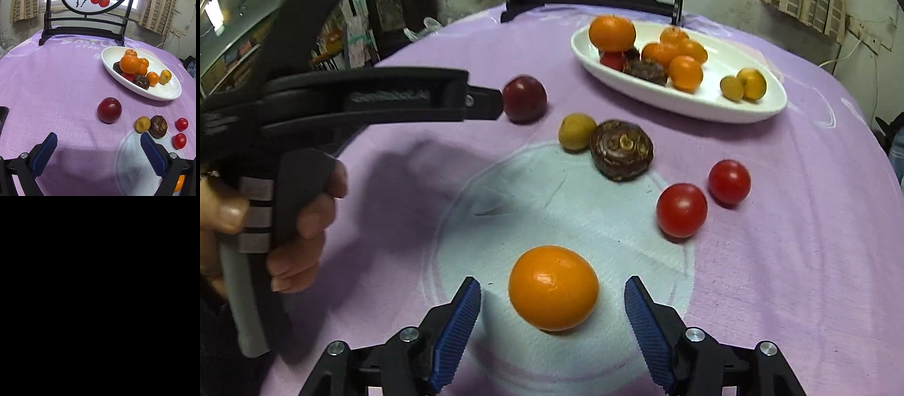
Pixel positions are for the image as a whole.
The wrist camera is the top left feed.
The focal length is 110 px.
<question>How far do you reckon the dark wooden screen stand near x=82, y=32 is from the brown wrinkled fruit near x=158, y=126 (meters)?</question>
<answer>The distance from the dark wooden screen stand near x=82, y=32 to the brown wrinkled fruit near x=158, y=126 is 0.449 metres.</answer>
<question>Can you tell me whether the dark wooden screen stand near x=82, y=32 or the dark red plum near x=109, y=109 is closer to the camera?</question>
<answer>Of the two, the dark wooden screen stand near x=82, y=32 and the dark red plum near x=109, y=109, the one nearest the camera is the dark red plum.</answer>
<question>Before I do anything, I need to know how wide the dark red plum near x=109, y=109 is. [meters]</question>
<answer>The dark red plum near x=109, y=109 is approximately 0.036 metres in width.</answer>
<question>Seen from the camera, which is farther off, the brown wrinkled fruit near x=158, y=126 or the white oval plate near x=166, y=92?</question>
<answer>Of the two, the brown wrinkled fruit near x=158, y=126 and the white oval plate near x=166, y=92, the farther is the white oval plate.</answer>
